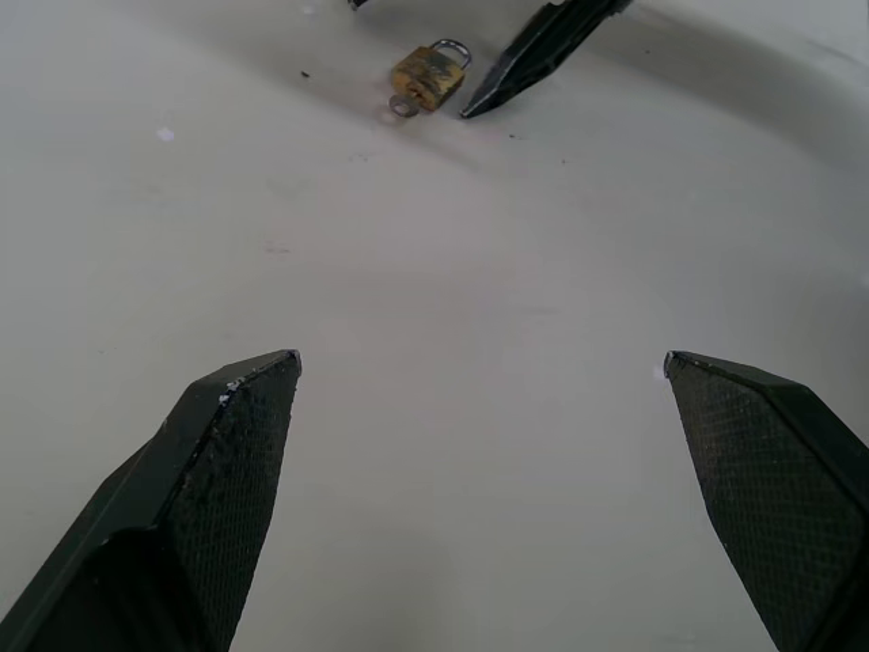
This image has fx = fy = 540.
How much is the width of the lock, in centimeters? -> 2.3 cm.
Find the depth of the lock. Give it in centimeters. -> 20.9 cm.
